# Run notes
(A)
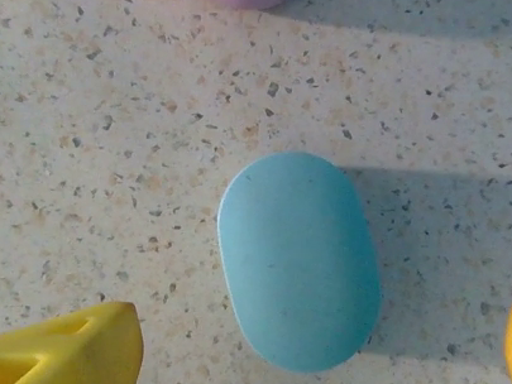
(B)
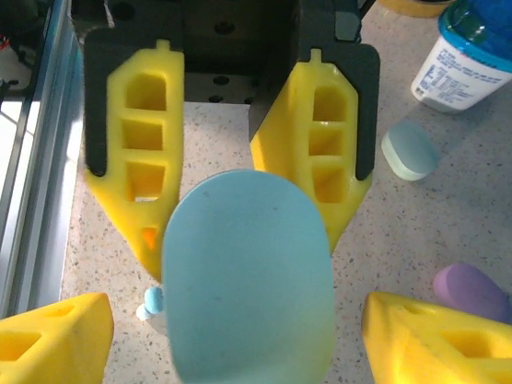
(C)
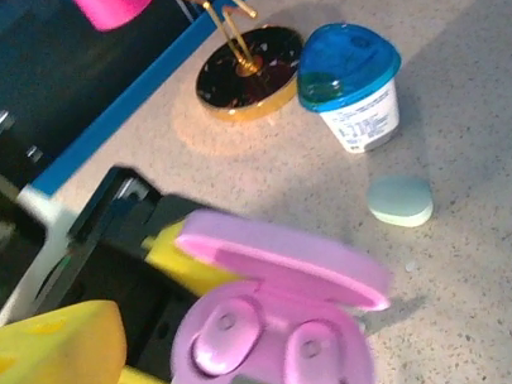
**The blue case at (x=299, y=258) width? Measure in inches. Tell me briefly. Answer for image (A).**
Something like 1.6 inches.

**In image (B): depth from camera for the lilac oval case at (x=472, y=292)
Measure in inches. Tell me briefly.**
Approximately 11.6 inches.

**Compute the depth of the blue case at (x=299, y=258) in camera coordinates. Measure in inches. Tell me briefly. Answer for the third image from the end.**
Close to 5.1 inches.

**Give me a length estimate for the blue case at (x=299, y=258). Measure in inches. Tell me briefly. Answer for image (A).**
around 2.3 inches

